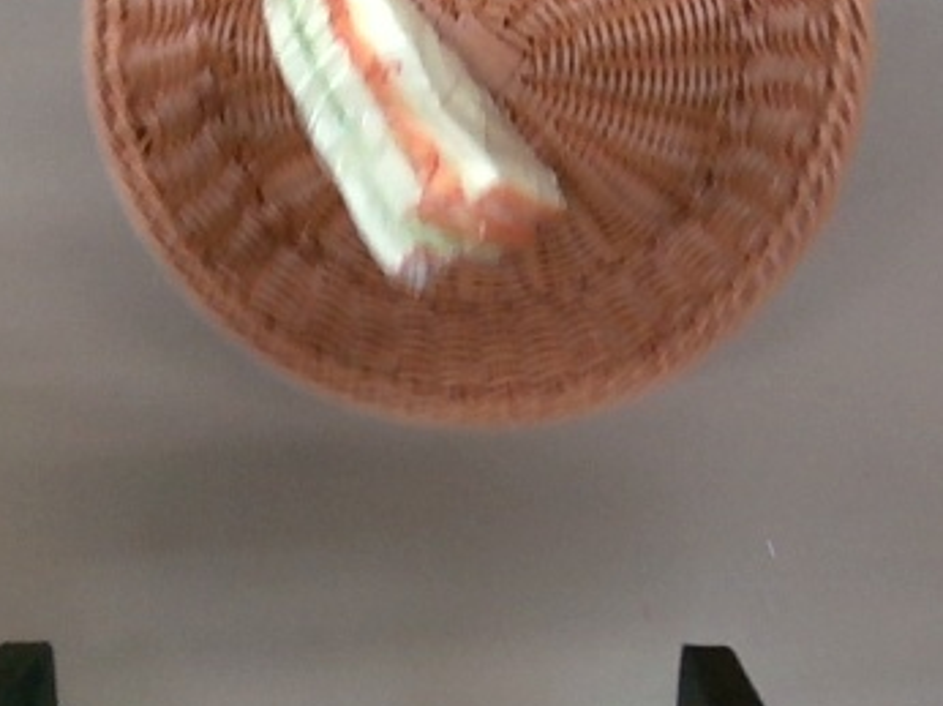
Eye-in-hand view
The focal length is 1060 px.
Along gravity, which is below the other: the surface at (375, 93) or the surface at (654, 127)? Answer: Of the surface at (375, 93) and the surface at (654, 127), the surface at (654, 127) is lower.
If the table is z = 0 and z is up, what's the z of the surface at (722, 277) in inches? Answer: The surface at (722, 277) is 1.8 inches above the table.
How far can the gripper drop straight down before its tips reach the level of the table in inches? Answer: The tool tip's height over the table is 12.8 inches.
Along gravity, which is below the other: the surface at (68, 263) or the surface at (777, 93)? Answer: The one that's lower is the surface at (68, 263).
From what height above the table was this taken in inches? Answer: The camera is 17.9 inches above the table.
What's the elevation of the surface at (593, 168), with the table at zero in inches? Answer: Relative to the table, the height of the surface at (593, 168) is 0.6 inches.
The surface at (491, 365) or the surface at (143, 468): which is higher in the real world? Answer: The one that's higher is the surface at (491, 365).
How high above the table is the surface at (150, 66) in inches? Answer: The surface at (150, 66) is 1.5 inches above the table.
